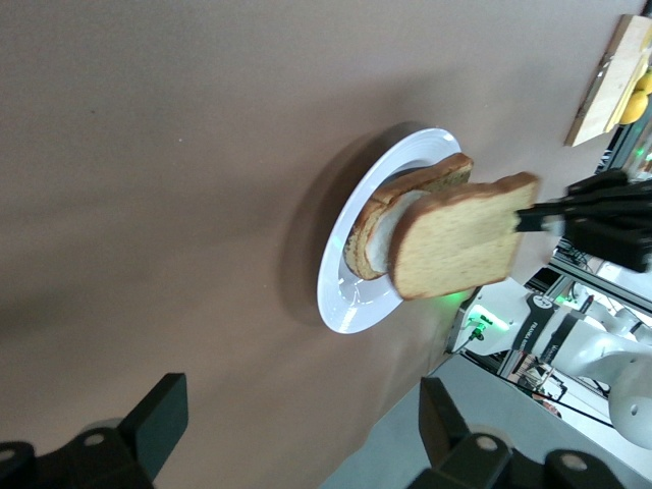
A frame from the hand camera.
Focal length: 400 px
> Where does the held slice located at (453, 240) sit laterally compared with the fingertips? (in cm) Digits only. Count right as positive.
11.9
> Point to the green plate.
Not visible
